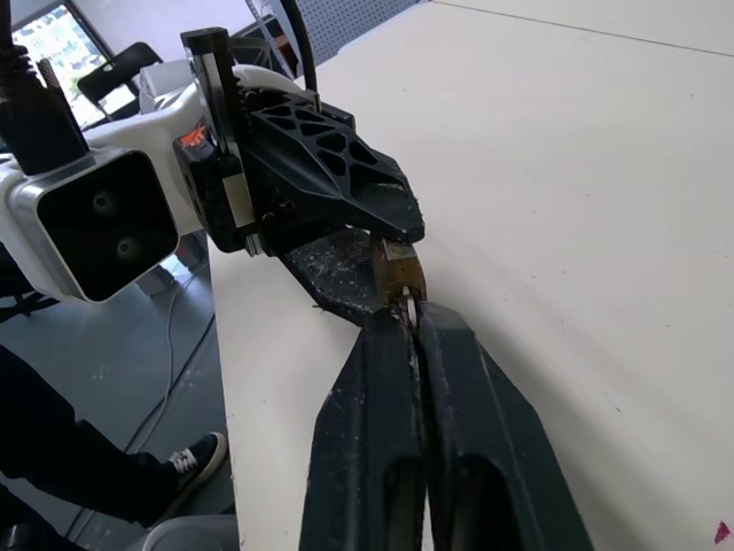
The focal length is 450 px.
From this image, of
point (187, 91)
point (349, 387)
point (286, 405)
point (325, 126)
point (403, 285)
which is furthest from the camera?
point (286, 405)

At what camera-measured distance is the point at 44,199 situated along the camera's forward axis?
0.125 metres

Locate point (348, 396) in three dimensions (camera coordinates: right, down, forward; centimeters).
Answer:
(-0.2, 1.9, 6.9)

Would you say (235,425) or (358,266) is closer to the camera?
(358,266)

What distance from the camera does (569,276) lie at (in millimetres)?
210

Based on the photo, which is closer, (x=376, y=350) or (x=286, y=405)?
(x=376, y=350)

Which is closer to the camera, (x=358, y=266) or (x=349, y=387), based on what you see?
(x=349, y=387)

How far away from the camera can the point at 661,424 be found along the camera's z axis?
0.154 meters

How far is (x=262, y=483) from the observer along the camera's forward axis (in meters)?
0.205

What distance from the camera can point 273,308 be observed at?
0.283 m

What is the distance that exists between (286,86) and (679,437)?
18.1cm

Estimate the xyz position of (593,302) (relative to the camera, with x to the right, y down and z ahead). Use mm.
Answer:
(101, 12, 196)

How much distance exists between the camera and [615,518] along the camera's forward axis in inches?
5.63

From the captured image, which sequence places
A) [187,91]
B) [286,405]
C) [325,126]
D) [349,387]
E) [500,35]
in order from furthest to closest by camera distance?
[500,35] → [286,405] → [187,91] → [325,126] → [349,387]

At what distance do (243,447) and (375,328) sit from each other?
0.171 meters

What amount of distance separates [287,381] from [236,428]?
0.113 feet

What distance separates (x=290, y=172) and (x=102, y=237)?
0.211ft

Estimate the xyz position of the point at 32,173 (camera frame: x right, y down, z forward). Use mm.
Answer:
(-97, -30, 132)

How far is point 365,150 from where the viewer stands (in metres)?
0.121

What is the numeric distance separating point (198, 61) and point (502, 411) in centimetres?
12.4

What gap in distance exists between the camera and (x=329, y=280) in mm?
136

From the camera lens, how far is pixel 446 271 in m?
0.249

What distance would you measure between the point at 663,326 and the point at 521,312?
0.056 meters
